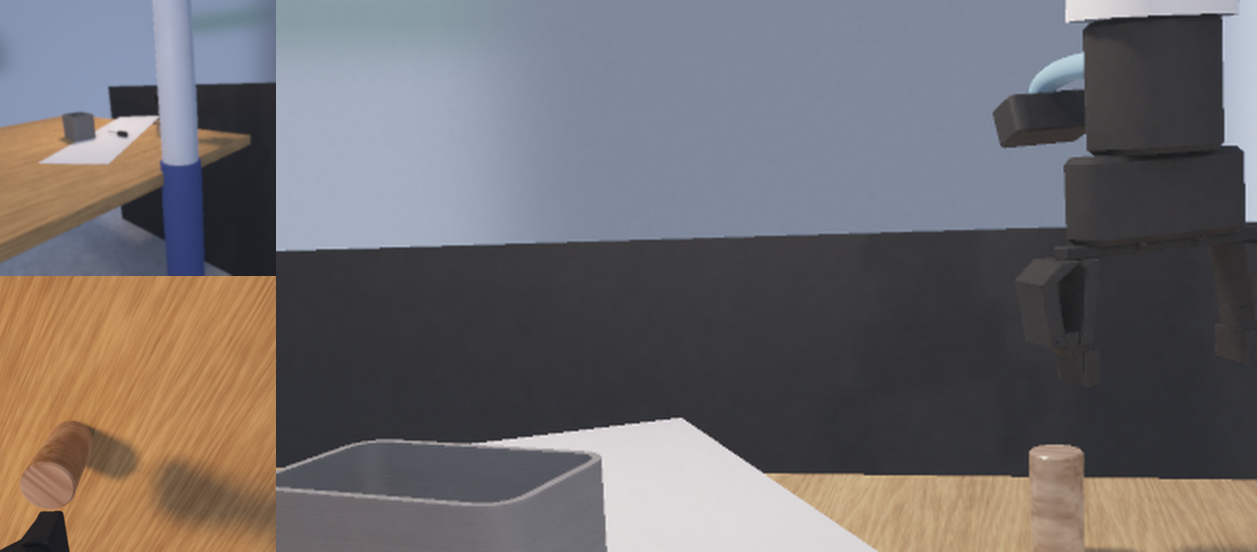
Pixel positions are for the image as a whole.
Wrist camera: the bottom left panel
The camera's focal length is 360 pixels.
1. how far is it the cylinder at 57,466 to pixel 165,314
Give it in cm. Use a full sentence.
The 3D distance between the cylinder at 57,466 and pixel 165,314 comes to 9.7 centimeters.
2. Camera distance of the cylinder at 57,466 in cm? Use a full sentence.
The photo places the cylinder at 57,466 at a depth of 17.4 centimeters.
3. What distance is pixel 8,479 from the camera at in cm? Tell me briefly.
Pixel 8,479 is at a depth of 24.0 centimeters.
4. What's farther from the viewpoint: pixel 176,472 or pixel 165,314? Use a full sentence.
Between pixel 165,314 and pixel 176,472, the one that lies farther from the camera is pixel 176,472.
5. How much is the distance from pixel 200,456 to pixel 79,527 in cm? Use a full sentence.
A straight line from pixel 200,456 to pixel 79,527 would be 9.5 centimeters long.
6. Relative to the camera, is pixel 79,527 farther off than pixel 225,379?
Yes
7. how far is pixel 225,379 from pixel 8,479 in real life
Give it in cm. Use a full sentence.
Taking depth into account, pixel 8,479 and pixel 225,379 are 14.9 centimeters apart.
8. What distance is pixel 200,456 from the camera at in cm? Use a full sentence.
Seen from the camera, pixel 200,456 lies at a depth of 22.7 centimeters.
